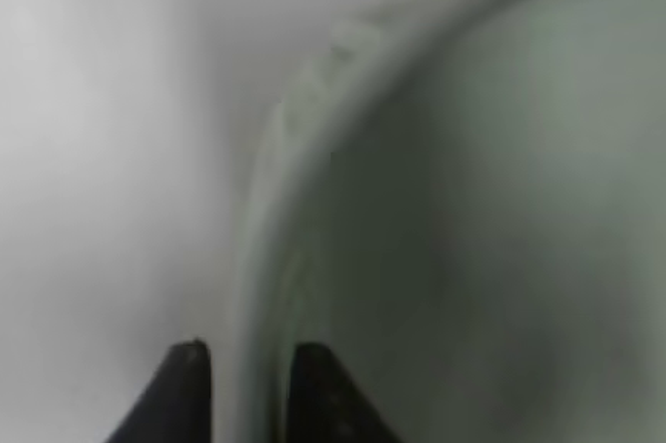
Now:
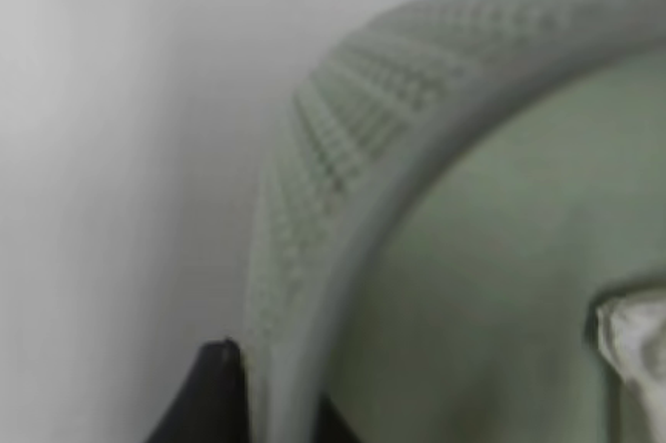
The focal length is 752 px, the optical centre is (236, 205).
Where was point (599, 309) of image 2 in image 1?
out of view
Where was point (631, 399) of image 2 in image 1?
out of view
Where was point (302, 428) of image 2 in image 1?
on the gripper
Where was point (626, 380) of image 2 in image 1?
out of view
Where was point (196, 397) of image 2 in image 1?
on the gripper
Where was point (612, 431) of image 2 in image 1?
out of view
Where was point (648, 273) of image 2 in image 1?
out of view
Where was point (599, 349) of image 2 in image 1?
out of view
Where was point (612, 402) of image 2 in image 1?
out of view
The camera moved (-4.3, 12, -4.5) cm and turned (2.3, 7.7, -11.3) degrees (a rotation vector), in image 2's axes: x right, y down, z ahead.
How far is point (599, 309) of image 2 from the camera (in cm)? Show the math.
In image 1: out of view, so can't triangulate
Estimated depth ≈ 19.9 cm
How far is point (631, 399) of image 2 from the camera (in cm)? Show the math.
In image 1: out of view, so can't triangulate
Estimated depth ≈ 20.4 cm
